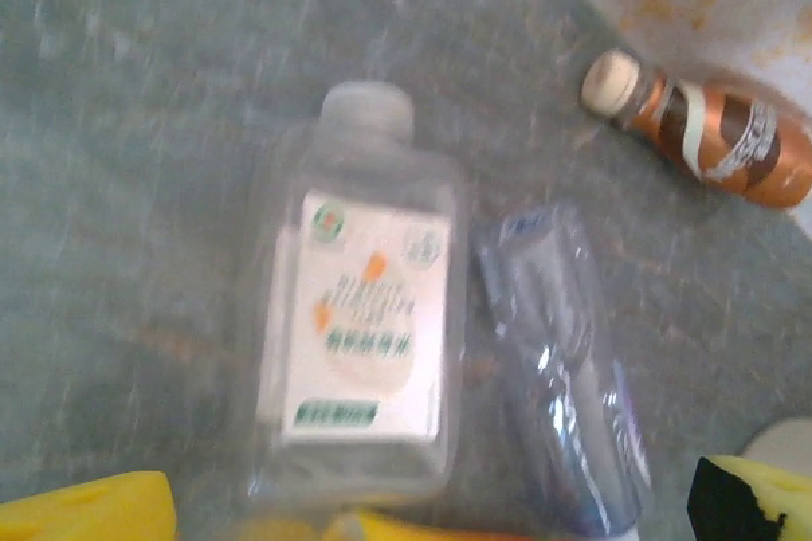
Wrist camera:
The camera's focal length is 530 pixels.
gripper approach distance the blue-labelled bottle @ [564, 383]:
13.5 cm.
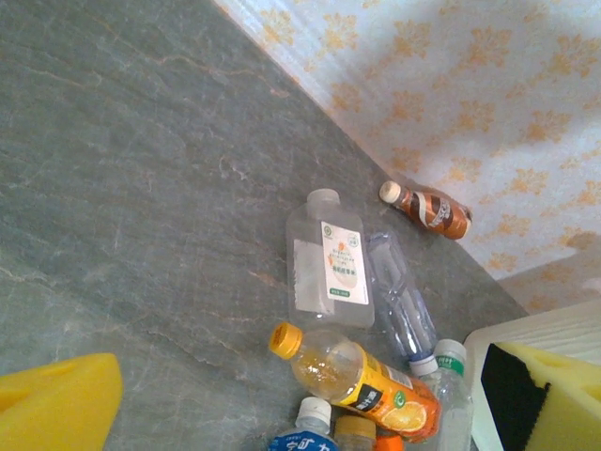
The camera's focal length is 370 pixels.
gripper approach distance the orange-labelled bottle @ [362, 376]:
18.1 cm.
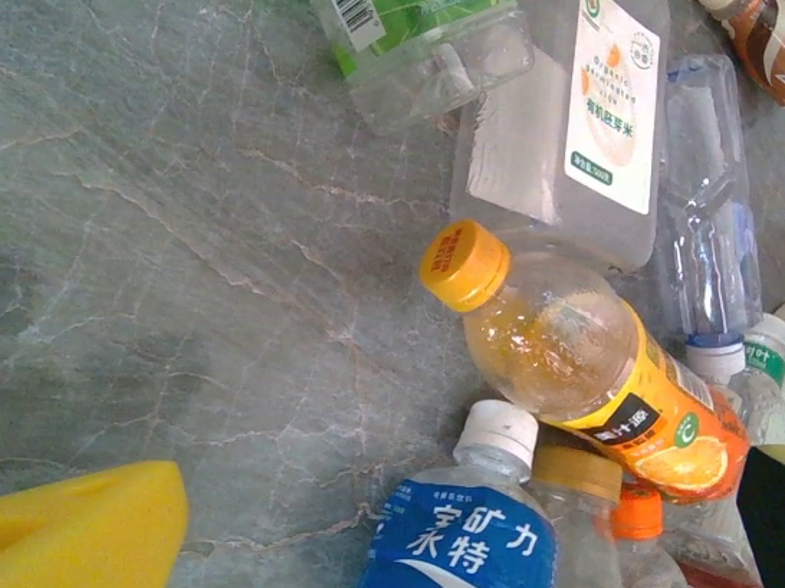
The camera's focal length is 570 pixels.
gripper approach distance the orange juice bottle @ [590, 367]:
10.4 cm.
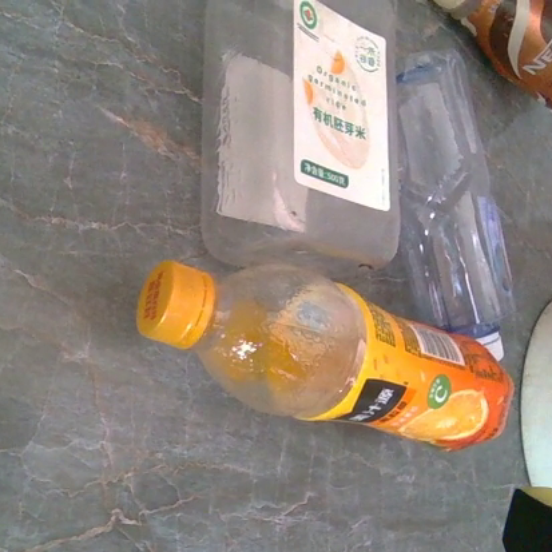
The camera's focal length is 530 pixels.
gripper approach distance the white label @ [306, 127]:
16.1 cm.
